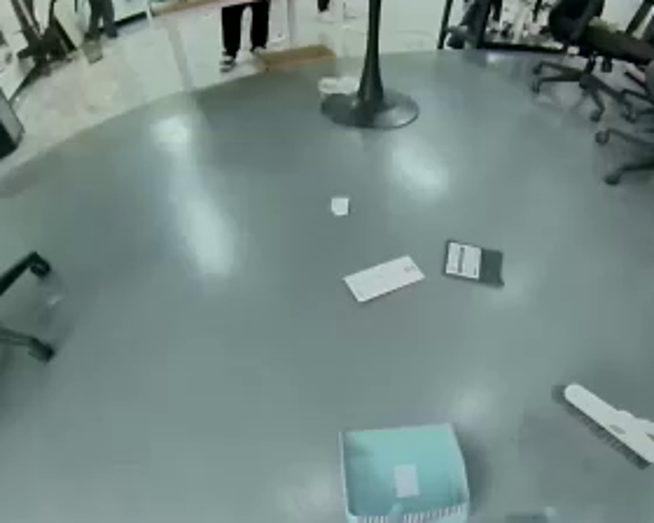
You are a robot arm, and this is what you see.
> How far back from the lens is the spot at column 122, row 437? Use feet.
2.5 feet
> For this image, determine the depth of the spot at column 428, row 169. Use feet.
4.5 feet
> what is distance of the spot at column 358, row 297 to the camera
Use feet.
3.2 feet
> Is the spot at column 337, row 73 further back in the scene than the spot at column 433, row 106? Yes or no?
yes
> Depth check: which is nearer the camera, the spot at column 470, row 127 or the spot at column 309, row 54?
the spot at column 470, row 127
